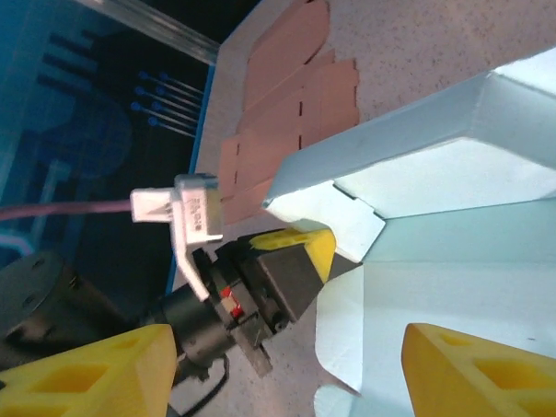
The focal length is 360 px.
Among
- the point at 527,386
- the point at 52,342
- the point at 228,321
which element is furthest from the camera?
the point at 228,321

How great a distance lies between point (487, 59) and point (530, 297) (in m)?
0.168

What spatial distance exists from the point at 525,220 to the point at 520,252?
0.019 metres

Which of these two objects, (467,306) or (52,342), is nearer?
(52,342)

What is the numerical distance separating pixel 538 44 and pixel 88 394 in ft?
0.964

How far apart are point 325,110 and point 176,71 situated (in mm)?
540

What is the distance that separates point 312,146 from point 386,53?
175mm

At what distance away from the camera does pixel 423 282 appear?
25.1 cm

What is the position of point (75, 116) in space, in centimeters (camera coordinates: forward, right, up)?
(67.8, -38.0, 17.3)

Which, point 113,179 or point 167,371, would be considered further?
point 113,179

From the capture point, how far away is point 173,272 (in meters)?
0.730

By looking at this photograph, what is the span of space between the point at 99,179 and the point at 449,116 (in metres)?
0.679

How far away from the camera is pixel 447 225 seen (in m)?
0.245

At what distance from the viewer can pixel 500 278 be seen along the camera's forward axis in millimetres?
210

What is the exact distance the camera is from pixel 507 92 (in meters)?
0.138

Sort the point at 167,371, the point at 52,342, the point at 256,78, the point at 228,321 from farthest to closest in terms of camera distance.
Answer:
1. the point at 256,78
2. the point at 228,321
3. the point at 52,342
4. the point at 167,371

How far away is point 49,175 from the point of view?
640 mm

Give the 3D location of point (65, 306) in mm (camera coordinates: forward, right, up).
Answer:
(185, -109, -50)

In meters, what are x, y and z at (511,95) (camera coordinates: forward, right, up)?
(0.138, 0.091, 0.044)

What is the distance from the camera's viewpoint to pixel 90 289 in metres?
0.205

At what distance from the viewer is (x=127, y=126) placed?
73.0cm

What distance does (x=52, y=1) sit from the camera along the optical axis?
68.1cm

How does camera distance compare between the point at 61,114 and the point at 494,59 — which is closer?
the point at 494,59
